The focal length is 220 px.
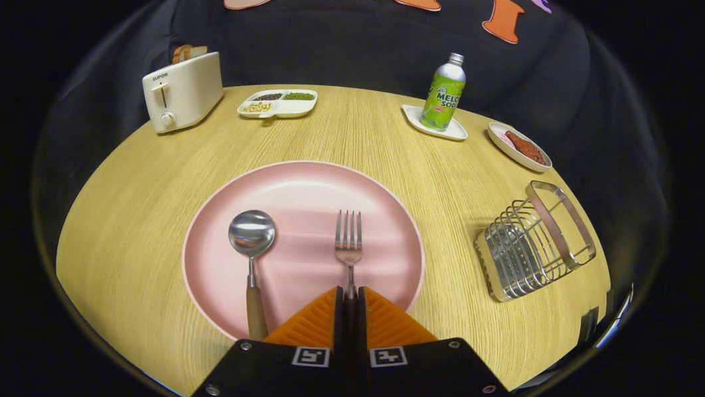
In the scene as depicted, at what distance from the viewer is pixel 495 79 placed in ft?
1.743

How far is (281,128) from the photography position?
343 millimetres

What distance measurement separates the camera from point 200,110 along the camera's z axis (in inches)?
12.56

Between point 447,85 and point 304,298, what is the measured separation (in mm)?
425

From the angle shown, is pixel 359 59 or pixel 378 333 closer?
pixel 378 333

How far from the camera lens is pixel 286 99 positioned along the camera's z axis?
41.3 cm

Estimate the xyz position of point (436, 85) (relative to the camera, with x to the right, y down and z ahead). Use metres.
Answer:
(0.159, -0.247, 0.340)

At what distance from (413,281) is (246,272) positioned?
0.137 metres

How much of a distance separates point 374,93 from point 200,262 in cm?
60.6

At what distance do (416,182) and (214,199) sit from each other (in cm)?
24.3

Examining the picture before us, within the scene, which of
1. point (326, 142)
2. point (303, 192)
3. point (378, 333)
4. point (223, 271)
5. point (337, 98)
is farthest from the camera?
point (337, 98)

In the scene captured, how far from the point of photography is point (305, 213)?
0.695ft

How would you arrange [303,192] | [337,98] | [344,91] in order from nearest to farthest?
[303,192] → [337,98] → [344,91]

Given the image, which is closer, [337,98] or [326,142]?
[326,142]

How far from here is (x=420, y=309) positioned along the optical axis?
0.158m

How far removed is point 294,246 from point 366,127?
29.0cm

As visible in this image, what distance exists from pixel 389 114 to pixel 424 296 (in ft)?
1.381

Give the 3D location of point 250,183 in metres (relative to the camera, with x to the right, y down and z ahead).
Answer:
(-0.107, -0.018, 0.212)

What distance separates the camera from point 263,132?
0.329 meters

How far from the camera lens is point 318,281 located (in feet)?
0.542

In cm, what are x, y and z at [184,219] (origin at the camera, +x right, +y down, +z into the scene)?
(-18.4, 2.5, 18.7)

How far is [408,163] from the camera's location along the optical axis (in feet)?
1.031

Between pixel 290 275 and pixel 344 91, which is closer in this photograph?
pixel 290 275
